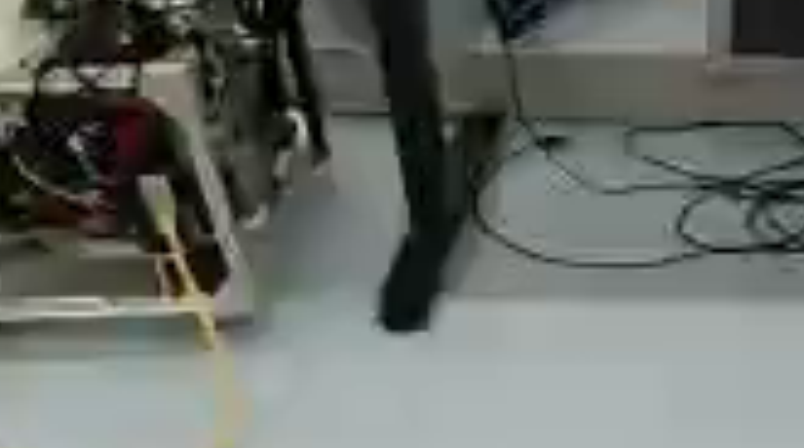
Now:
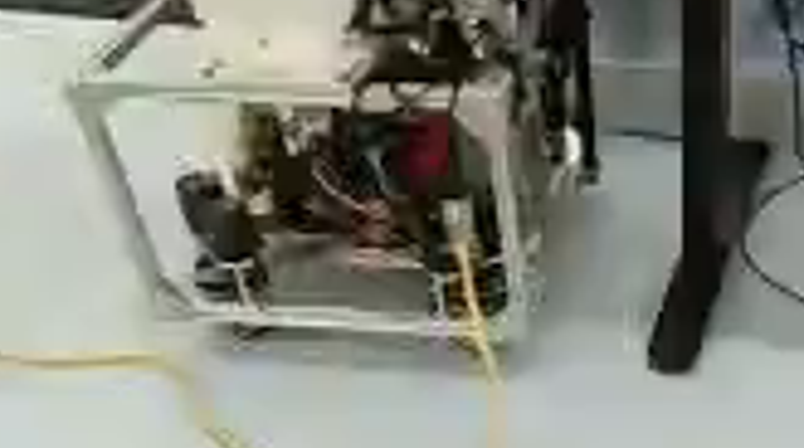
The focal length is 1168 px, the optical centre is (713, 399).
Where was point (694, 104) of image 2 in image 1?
[396, 72]
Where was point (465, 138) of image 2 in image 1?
[164, 118]
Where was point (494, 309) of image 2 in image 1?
[215, 283]
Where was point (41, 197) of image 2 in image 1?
out of view
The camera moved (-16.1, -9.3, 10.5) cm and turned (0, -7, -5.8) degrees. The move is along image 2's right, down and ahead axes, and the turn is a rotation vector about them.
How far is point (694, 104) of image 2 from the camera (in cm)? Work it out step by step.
Match in image 1: (396, 72)
Lens distortion: small
Corrected for the turn = (396, 72) rotated by (0, 7, 5.8) degrees = (578, 57)
Parallax in x = 578 - 694 = -116 px
Pixels from centre = 578 - 713 = -135 px
Depth = (focal length * move right - pixels from centre * move ahead) / parallax = (1168 * (-16.1) - (-135) * 10.5) / (-116) = (-18804.8 - (-1417.5)) / (-116) = -17387.3 / (-116) = 149.9 cm
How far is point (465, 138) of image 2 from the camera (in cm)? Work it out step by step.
Match in image 1: (164, 118)
Lens distortion: small
Corrected for the turn = (164, 118) rotated by (0, 7, 5.8) degrees = (358, 86)
Parallax in x = 358 - 465 = -107 px
Pixels from centre = 358 - 713 = -355 px
Depth = (focal length * move right - pixels from centre * move ahead) / parallax = (1168 * (-16.1) - (-355) * 10.5) / (-107) = (-18804.8 - (-3727.5)) / (-107) = -15077.3 / (-107) = 140.9 cm
